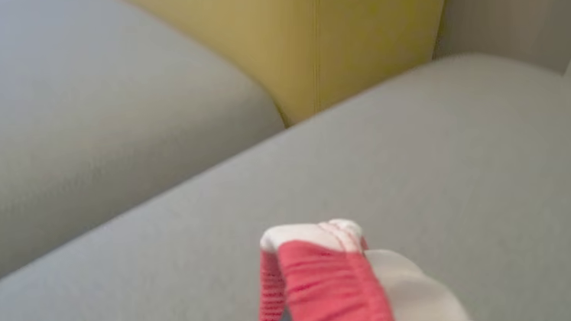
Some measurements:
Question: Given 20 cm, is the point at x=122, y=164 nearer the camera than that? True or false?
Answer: false

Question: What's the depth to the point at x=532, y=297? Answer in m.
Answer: Roughly 0.209 m.

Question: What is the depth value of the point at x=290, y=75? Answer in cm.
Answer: Its depth is about 57.3 cm.

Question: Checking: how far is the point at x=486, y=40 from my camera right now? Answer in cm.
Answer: Maybe 62.5 cm.

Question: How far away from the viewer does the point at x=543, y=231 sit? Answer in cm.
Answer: I'd estimate 25.0 cm.

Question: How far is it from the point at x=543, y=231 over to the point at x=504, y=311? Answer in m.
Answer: I'd say 0.084 m.

